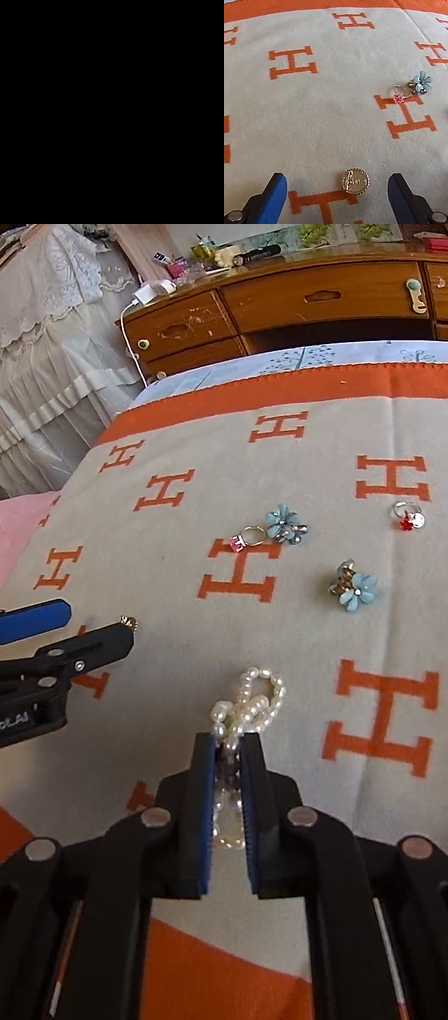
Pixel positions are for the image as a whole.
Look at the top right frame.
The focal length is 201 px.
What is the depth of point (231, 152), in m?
0.14
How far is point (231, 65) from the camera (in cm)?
18.6
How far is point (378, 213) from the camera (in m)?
0.13
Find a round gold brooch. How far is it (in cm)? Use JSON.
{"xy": [356, 182], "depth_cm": 13.5}
